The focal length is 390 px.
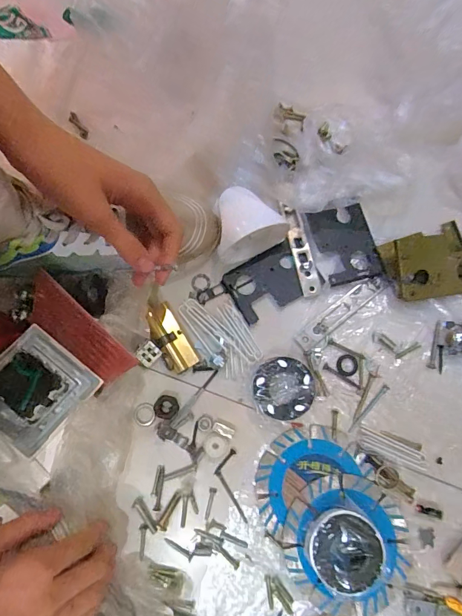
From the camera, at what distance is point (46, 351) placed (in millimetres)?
359

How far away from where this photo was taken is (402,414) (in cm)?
37.3

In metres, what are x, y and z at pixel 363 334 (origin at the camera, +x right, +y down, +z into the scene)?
(0.132, 0.027, 0.388)

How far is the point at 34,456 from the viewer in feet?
1.081

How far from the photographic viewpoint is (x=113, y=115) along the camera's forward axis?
338 millimetres

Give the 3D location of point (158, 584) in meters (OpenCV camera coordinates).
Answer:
(-0.064, 0.244, 0.343)

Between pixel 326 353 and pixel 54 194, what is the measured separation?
0.276m

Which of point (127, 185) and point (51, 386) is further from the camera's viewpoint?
point (51, 386)

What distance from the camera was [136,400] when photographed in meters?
0.377

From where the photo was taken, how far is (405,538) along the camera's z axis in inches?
13.61

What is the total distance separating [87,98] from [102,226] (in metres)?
0.133

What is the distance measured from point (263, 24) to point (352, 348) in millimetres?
294

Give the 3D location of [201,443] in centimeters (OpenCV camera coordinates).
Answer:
(-2.8, 12.7, 36.5)

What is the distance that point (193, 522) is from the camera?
354 millimetres

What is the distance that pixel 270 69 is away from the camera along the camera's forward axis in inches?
13.10

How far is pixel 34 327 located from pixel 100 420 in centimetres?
11.0

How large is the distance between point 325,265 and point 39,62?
0.407m

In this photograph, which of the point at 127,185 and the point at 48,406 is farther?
the point at 48,406

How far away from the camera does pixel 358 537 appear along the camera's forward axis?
0.322 meters

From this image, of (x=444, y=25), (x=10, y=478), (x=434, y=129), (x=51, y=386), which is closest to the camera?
(x=10, y=478)

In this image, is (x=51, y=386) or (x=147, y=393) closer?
(x=51, y=386)

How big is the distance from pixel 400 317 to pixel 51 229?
334 mm

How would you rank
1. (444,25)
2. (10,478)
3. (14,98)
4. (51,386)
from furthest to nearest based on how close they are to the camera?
1. (444,25)
2. (51,386)
3. (10,478)
4. (14,98)
